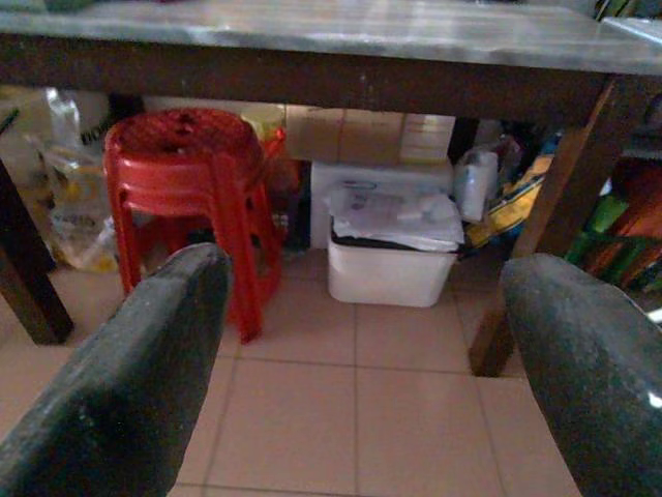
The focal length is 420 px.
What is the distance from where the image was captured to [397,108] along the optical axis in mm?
556

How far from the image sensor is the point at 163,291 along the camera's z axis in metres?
0.073

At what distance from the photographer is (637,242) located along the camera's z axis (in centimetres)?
101.9

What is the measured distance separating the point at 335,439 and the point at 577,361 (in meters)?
0.847

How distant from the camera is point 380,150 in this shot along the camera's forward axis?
3.527ft

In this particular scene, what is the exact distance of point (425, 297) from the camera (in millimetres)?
1059

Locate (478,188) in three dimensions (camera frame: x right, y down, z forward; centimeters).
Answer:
(35.9, -13.2, 102.7)

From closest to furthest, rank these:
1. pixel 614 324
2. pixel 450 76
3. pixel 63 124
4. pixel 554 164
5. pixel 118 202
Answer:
pixel 614 324 → pixel 450 76 → pixel 554 164 → pixel 118 202 → pixel 63 124

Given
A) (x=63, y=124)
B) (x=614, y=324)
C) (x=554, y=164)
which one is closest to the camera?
(x=614, y=324)

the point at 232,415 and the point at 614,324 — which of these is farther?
the point at 232,415

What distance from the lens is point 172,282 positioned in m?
0.076

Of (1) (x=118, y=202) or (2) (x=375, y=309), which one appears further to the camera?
(2) (x=375, y=309)

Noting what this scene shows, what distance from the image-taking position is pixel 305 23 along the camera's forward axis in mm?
529

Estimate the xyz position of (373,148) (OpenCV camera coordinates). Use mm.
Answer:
(108, -241, 1070)

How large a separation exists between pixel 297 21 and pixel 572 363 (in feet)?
1.848

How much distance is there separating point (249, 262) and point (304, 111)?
1.302 feet

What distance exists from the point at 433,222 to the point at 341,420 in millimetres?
477

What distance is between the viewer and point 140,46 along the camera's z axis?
521mm

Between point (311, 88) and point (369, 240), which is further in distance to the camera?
point (369, 240)

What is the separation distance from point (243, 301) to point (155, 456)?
0.864 m

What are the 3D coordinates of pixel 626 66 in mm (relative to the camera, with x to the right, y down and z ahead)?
(348, -208, 496)

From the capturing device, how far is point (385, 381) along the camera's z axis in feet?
3.047

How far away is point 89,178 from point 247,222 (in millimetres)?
411
